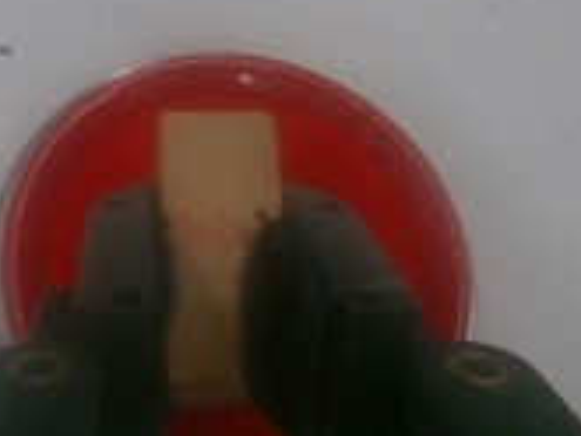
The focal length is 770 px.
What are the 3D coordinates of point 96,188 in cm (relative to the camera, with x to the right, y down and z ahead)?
(-3.2, -0.5, 12.4)

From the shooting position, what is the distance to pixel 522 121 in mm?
164

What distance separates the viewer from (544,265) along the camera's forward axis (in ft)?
0.502

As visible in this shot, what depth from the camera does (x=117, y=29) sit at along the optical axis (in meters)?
0.150

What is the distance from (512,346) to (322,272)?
0.233 feet

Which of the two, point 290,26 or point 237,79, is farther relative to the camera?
point 290,26

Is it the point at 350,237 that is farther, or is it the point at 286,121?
the point at 286,121

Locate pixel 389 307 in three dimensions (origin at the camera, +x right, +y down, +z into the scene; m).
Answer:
(0.009, 0.009, 0.079)

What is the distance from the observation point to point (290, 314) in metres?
0.090

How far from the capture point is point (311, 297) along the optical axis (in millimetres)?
86

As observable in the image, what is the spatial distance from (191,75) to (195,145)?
1.45 inches

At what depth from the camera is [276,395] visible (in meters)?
0.092

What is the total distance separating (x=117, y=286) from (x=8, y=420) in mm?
21

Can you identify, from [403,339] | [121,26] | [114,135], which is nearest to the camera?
[403,339]

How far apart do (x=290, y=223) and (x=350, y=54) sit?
75 mm

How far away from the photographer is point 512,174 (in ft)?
0.522

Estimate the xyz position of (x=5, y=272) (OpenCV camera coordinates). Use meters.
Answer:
(-0.045, 0.009, 0.115)

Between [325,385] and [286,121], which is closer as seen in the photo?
[325,385]

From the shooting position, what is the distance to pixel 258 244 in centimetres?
9.8

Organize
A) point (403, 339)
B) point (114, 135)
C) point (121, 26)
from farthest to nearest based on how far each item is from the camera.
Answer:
point (121, 26)
point (114, 135)
point (403, 339)

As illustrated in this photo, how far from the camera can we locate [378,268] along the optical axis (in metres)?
0.086

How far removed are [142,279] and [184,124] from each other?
1.07 inches
